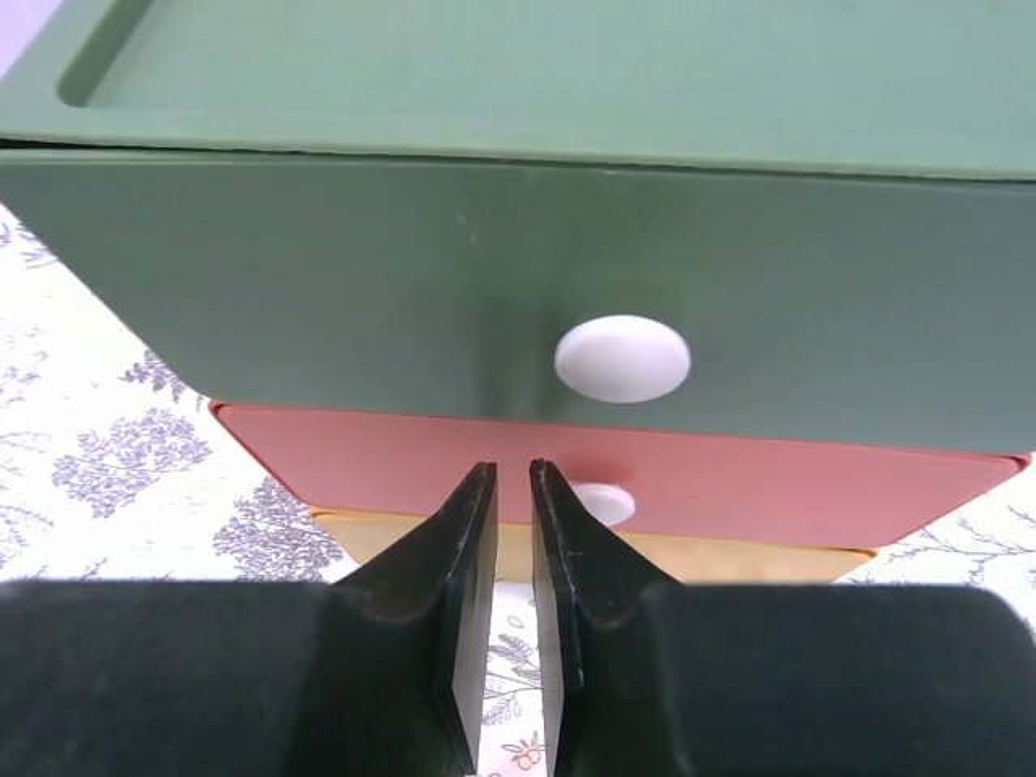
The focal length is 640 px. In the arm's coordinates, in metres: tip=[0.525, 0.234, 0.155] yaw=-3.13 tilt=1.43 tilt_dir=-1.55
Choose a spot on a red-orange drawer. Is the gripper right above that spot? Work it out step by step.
Red-orange drawer: pixel (826, 494)
Spot straight below the gripper: (530, 614)
Gap right in the image ≈ 0.081 m
Gap up in the image ≈ 0.003 m
Image right, in the arm's axes = (cos(yaw), sin(yaw)) = (cos(-3.13), sin(-3.13)) = (-1.000, -0.012)
Image up, in the arm's axes = (-sin(yaw), cos(yaw)) = (0.012, -1.000)
Move = gap right · image right + gap up · image up = 0.081 · (-1.000, -0.012) + 0.003 · (0.012, -1.000) = (-0.081, -0.004) m
New position = tip + move = (0.525, 0.234) + (-0.081, -0.004) = (0.444, 0.230) m
Length of the move = √((-0.081)² + (-0.004)²) = 0.081 m
Lined up (within 0.02 m)? 0.081 ≥ 0.02, so no
